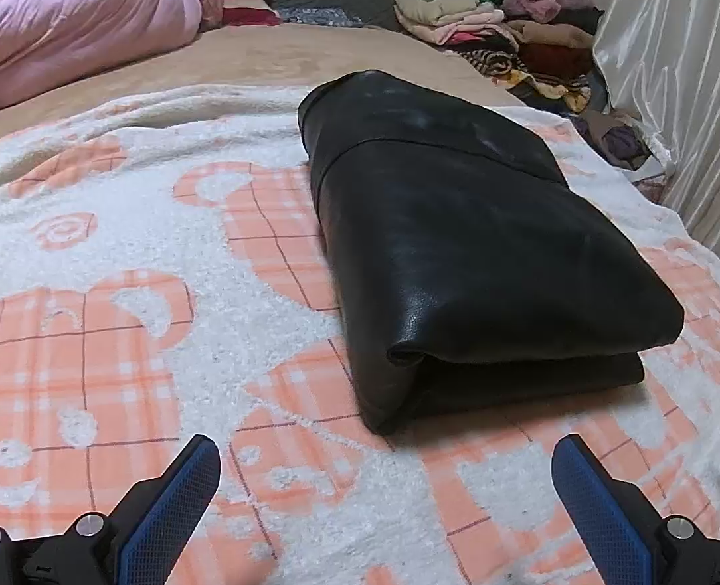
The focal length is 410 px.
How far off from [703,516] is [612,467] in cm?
9.5

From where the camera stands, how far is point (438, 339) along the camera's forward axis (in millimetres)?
160

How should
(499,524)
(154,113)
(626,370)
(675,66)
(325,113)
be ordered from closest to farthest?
(499,524) < (626,370) < (325,113) < (154,113) < (675,66)

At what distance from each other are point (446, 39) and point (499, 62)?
237 millimetres

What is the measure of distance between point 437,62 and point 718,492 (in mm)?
1262

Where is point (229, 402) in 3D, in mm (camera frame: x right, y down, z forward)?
(-68, 56, 198)

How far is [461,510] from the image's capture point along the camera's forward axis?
0.561 ft

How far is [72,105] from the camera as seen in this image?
523mm

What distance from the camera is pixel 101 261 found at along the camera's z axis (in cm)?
26.0

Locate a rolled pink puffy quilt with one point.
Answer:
(32, 58)

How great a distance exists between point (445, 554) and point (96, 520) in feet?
0.486

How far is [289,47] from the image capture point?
98.1cm

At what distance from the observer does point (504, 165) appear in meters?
0.270

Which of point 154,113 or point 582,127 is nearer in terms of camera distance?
point 154,113

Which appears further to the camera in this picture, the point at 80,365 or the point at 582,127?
the point at 582,127

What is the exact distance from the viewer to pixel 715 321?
339mm

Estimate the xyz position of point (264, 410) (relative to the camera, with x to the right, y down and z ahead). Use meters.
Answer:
(-0.049, 0.059, 0.199)

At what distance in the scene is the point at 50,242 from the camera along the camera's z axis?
0.266m
